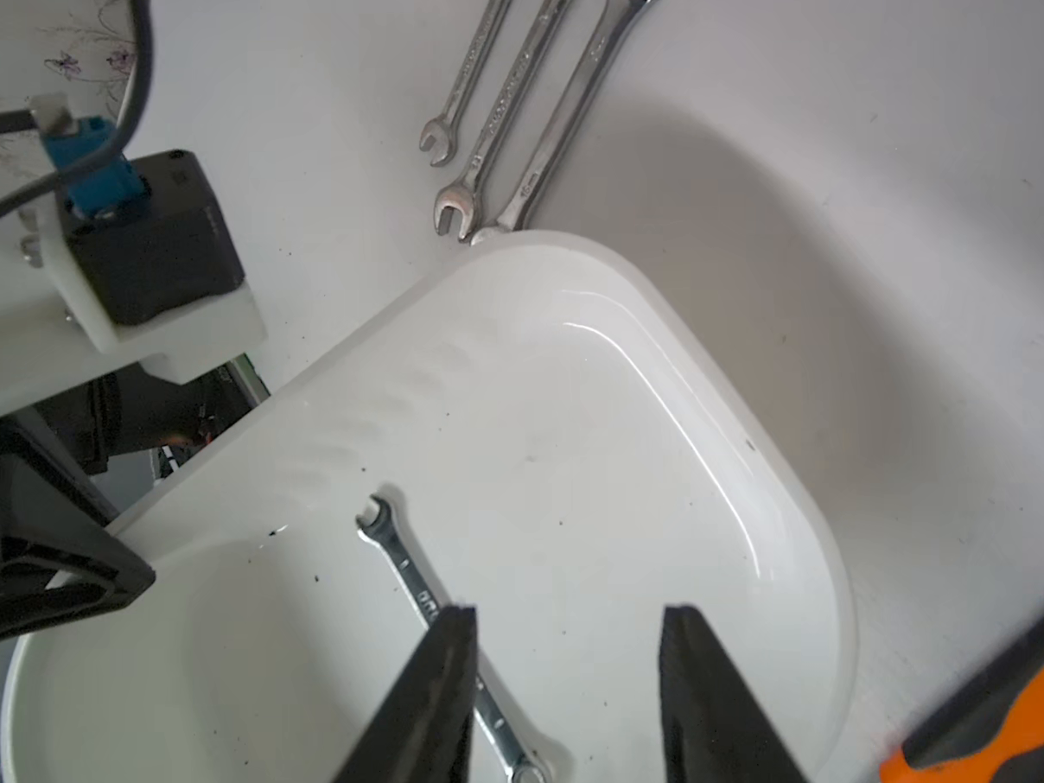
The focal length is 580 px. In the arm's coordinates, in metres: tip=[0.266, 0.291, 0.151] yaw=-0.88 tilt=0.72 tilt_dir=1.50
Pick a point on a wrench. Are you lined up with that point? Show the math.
Wrench: at (408, 572)
Going straight down, the gripper lands at: (760, 461)
Error right in the picture ≈ -0.144 m
Error up in the picture ≈ -0.060 m
Picture right, in the arm's axes = (cos(yaw), sin(yaw)) = (cos(-0.88), sin(-0.88)) = (0.637, -0.771)
Picture up, in the arm's axes = (-sin(yaw), cos(yaw)) = (0.771, 0.637)
Move = error right × picture right + error up × picture up = -0.144 × (0.637, -0.771) + (-0.060) × (0.771, 0.637) = (-0.138, 0.073) m
New position = tip + move = (0.266, 0.291) + (-0.138, 0.073) = (0.128, 0.364) m
Distance to move = √((-0.138)² + 0.073²) = 0.156 m
Lined up (within 0.02 m)? 0.156 ≥ 0.02, so no
